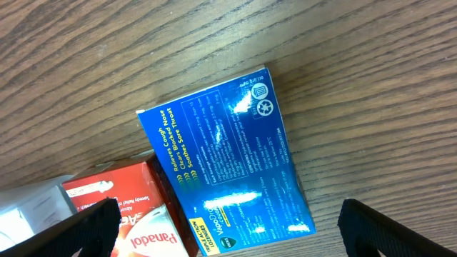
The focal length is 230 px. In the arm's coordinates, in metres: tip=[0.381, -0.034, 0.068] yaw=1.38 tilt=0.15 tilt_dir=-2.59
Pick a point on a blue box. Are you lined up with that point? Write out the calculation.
Blue box: pixel (228, 160)
Going straight down, the gripper lands at: (234, 164)
Offset right in the image ≈ -0.004 m
Offset up in the image ≈ 0.002 m
Image right, in the arm's axes = (cos(yaw), sin(yaw)) = (cos(1.38), sin(1.38)) = (0.190, 0.982)
Image up, in the arm's axes = (-sin(yaw), cos(yaw)) = (-0.982, 0.190)
Move = offset right × image right + offset up × image up = -0.004 × (0.190, 0.982) + 0.002 × (-0.982, 0.190) = (-0.003, -0.004) m
Target = tip + move = (0.381, -0.034) + (-0.003, -0.004) = (0.378, -0.038) m
Length of the move = √((-0.003)² + (-0.004)²) = 0.005 m
Lined up (within 0.02 m)? 0.005 < 0.02, so yes
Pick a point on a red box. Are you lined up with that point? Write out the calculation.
Red box: pixel (132, 213)
Going straight down, the gripper lands at: (234, 164)
Offset right in the image ≈ -0.071 m
Offset up in the image ≈ -0.044 m
Image right, in the arm's axes = (cos(yaw), sin(yaw)) = (cos(1.38), sin(1.38)) = (0.190, 0.982)
Image up, in the arm's axes = (-sin(yaw), cos(yaw)) = (-0.982, 0.190)
Move = offset right × image right + offset up × image up = -0.071 × (0.190, 0.982) + (-0.044) × (-0.982, 0.190) = (0.030, -0.078) m
Target = tip + move = (0.381, -0.034) + (0.030, -0.078) = (0.411, -0.112) m
Length of the move = √(0.030² + (-0.078)²) = 0.084 m
Lined up (within 0.02 m)? 0.084 ≥ 0.02, so no
